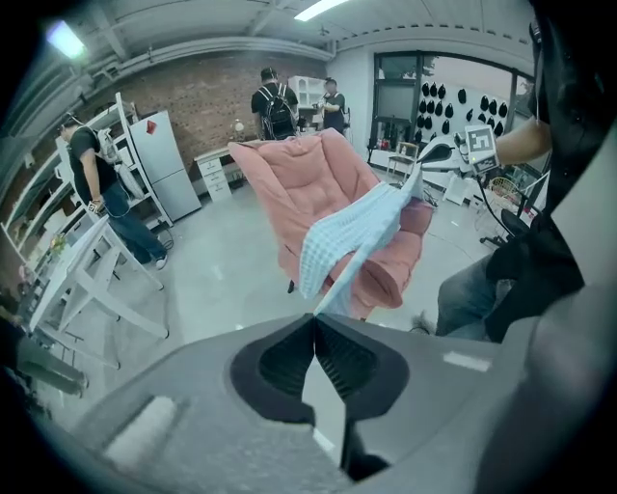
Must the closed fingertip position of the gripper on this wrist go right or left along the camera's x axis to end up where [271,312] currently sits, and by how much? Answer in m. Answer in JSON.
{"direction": "left", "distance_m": 0.264}

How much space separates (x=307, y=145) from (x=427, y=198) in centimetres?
198.7

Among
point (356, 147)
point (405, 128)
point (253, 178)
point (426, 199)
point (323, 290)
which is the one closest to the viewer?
point (253, 178)

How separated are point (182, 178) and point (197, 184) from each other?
25.79 inches

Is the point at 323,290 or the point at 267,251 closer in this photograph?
the point at 323,290

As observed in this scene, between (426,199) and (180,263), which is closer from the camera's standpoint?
(180,263)

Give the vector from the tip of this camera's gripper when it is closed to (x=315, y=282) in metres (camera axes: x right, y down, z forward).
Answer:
(0.006, 0.073, 0.343)

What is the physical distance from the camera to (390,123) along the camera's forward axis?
7.599ft

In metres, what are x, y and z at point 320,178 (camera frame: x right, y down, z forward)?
(0.049, -0.330, 0.722)

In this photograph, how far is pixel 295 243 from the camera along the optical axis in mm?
447

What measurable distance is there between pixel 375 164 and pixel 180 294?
150.74 inches

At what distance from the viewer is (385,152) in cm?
259.7

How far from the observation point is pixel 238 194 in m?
2.191

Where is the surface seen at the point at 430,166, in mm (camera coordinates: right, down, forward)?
(293, -187, 275)

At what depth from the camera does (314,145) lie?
0.648m

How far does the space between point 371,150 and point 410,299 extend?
3143 mm

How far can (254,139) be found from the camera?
2.358 m

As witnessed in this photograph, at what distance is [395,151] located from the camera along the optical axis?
2.530m

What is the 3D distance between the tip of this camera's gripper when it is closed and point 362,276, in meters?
0.273

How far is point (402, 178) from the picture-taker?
241.4cm

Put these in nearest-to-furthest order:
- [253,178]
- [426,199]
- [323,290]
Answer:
1. [253,178]
2. [323,290]
3. [426,199]

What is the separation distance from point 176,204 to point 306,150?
2172 mm

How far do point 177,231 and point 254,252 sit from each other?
1365 millimetres

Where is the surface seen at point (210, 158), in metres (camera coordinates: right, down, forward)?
(-1.438, -1.200, 1.675)

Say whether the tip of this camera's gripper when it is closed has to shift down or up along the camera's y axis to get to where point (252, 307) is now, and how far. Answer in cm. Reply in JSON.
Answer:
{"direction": "down", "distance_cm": 38.2}

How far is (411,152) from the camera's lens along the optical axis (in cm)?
220.6

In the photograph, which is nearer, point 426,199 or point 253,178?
point 253,178
